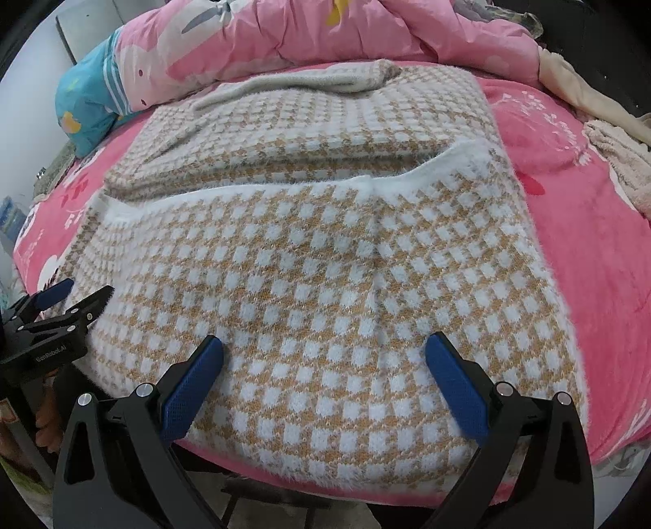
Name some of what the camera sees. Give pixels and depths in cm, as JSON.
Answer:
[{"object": "checked sweater", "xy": [325, 252], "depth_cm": 12.3}]

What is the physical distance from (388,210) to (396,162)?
0.032 m

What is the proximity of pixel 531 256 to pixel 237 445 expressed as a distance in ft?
0.517

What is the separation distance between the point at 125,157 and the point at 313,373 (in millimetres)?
318

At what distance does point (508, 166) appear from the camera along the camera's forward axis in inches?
4.50

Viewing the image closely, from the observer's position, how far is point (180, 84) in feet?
1.243

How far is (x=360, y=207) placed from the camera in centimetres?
12.5

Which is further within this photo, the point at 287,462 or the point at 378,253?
the point at 378,253

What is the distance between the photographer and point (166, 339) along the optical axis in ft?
0.342

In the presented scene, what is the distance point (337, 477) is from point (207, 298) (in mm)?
100

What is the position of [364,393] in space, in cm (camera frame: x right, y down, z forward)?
(1.7, 5.0, 9.3)

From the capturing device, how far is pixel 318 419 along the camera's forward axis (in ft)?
0.279

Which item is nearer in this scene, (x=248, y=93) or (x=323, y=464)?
(x=323, y=464)

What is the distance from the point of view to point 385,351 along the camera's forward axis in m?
0.101

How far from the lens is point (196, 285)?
4.59 inches

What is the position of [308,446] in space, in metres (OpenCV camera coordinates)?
(-0.005, 0.067, 0.078)

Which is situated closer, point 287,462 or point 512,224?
point 287,462

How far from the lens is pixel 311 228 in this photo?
12.3cm
